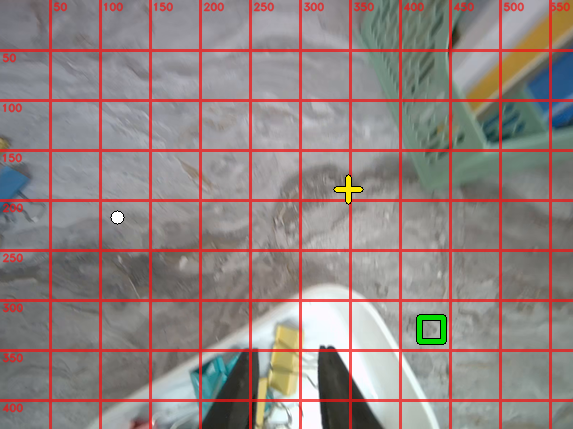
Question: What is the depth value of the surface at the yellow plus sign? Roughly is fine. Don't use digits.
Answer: Thirty centimetres.

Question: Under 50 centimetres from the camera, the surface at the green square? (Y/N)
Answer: Y.

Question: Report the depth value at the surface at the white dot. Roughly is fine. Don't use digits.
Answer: Twenty-five centimetres.

